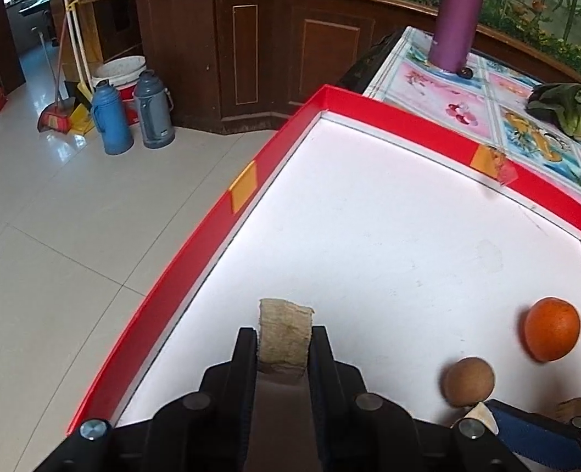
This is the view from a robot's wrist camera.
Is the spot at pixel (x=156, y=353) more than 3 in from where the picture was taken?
Yes.
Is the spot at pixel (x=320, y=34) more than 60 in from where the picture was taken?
No.
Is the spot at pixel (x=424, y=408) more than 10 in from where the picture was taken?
No.
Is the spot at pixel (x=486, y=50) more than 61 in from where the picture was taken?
No.
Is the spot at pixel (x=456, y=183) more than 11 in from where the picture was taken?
No.
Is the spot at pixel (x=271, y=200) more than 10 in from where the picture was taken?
No.
